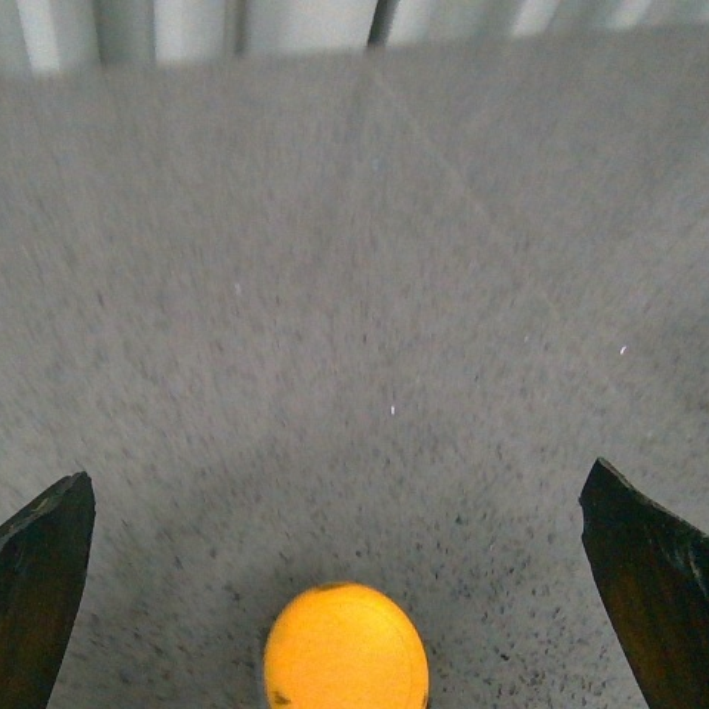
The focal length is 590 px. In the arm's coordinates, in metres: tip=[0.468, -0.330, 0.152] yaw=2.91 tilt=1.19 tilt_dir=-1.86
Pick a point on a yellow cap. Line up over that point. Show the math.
Yellow cap: at (341, 650)
Spot straight below the gripper: (247, 645)
Offset right in the image ≈ 0.010 m
Offset up in the image ≈ -0.019 m
Image right, in the arm's axes = (cos(yaw), sin(yaw)) = (cos(2.91), sin(2.91)) = (-0.973, 0.230)
Image up, in the arm's axes = (-sin(yaw), cos(yaw)) = (-0.230, -0.973)
Move = offset right × image right + offset up × image up = 0.010 × (-0.973, 0.230) + (-0.019) × (-0.230, -0.973) = (-0.005, 0.021) m
Goal = tip + move = (0.468, -0.330) + (-0.005, 0.021) = (0.463, -0.309) m
Length of the move = √((-0.005)² + 0.021²) = 0.022 m
Already lined up (within 0.02 m)? 0.022 ≥ 0.02, so no
